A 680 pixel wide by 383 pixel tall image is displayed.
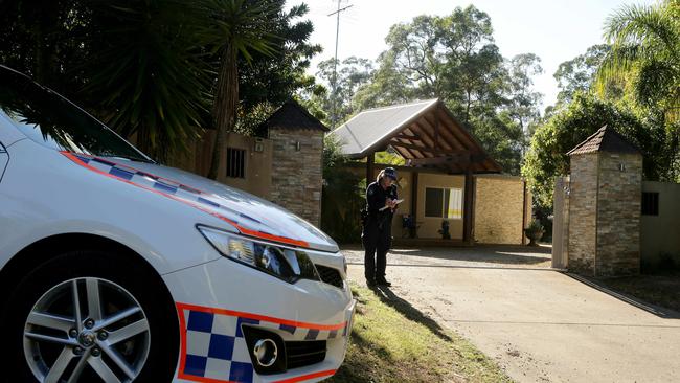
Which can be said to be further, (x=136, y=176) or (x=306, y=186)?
(x=306, y=186)

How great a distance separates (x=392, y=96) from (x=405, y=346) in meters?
39.0

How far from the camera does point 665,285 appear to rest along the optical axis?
384 inches

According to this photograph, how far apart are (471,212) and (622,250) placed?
8429 millimetres

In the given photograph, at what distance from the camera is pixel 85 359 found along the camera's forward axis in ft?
7.97

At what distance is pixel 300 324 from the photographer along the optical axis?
2594 millimetres

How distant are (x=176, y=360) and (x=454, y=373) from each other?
3086 millimetres

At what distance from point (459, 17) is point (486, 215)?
796 inches

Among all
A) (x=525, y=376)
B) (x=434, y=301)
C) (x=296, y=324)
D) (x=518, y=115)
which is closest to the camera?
(x=296, y=324)

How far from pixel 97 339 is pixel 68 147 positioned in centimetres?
100

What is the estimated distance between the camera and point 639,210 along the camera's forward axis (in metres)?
11.1

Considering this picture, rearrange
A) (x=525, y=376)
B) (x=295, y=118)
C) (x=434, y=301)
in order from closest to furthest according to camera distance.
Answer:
(x=525, y=376) → (x=434, y=301) → (x=295, y=118)

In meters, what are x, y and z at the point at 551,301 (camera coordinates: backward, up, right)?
(-8.32, -1.56, 3.00)

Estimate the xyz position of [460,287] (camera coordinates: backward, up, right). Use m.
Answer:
(-8.92, -1.46, 1.84)

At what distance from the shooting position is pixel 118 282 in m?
2.47

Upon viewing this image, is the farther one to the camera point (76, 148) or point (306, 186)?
point (306, 186)

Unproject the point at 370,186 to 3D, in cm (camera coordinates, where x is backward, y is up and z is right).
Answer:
(-801, 6, 42)

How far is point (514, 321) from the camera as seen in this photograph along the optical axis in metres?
6.94

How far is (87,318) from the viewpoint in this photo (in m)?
2.45

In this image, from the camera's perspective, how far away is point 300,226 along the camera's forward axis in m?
3.15

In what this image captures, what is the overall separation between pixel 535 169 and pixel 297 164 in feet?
37.1

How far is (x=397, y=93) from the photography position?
42.8m

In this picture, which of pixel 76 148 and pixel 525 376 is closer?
pixel 76 148
